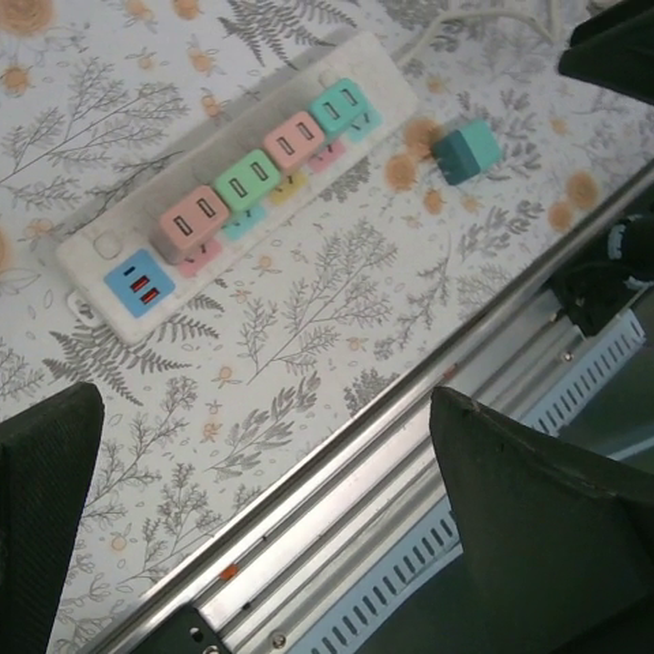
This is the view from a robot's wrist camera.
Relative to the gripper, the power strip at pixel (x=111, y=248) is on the left.
